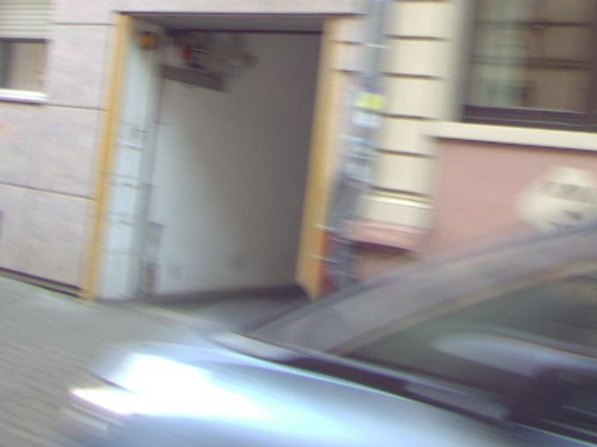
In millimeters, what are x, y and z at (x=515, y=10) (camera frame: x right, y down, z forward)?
(1653, -1565, 6458)

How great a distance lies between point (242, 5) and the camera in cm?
690

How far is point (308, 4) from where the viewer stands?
651 centimetres

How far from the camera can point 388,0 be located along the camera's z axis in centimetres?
610

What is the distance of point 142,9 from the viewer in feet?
24.9

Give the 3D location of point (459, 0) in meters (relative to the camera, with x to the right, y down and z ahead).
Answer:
(1.14, -1.52, 6.03)

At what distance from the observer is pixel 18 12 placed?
8.93 m

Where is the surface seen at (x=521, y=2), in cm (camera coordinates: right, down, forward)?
(169, -161, 641)

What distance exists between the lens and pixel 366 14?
245 inches

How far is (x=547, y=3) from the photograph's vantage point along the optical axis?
7.92 meters

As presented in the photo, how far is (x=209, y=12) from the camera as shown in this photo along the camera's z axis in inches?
281

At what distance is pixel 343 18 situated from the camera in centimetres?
635
